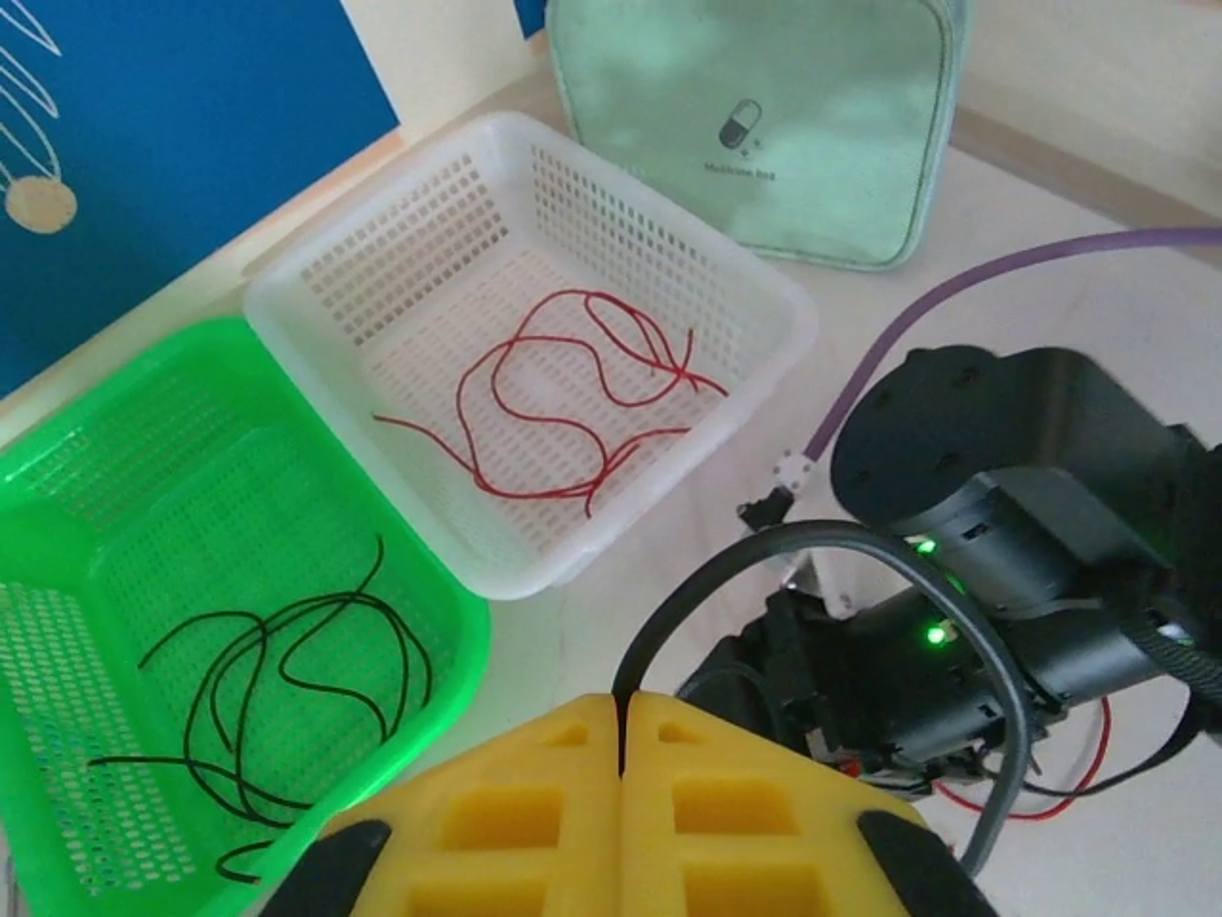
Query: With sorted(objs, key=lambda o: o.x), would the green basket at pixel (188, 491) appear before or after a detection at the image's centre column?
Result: before
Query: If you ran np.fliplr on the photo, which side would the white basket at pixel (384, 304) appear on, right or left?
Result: right
